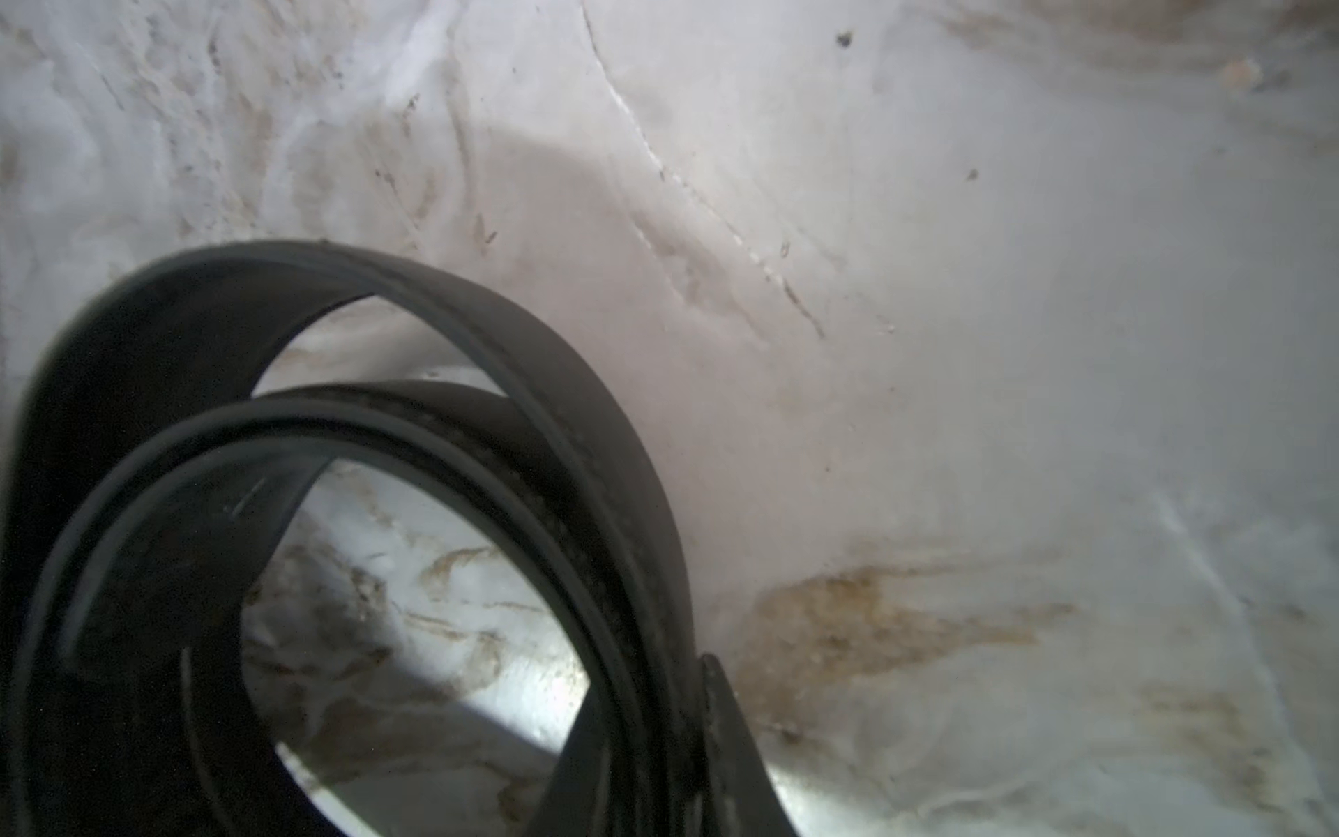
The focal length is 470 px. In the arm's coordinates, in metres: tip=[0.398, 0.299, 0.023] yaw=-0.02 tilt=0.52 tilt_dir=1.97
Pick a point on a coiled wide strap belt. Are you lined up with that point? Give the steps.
Coiled wide strap belt: pixel (164, 472)
Spot straight below the gripper: (669, 665)
Offset right in the picture ≈ -0.090 m
Offset up in the picture ≈ 0.039 m
Picture right, in the arm's axes = (cos(yaw), sin(yaw)) = (cos(-0.02), sin(-0.02)) = (1.000, -0.020)
Picture up, in the arm's axes = (-sin(yaw), cos(yaw)) = (0.020, 1.000)
Move = offset right × picture right + offset up × picture up = -0.090 × (1.000, -0.020) + 0.039 × (0.020, 1.000) = (-0.089, 0.041) m
Target = tip + move = (0.398, 0.299) + (-0.089, 0.041) = (0.309, 0.340) m
Distance to move = √((-0.089)² + 0.041²) = 0.098 m
Lined up (within 0.02 m)? 0.098 ≥ 0.02, so no
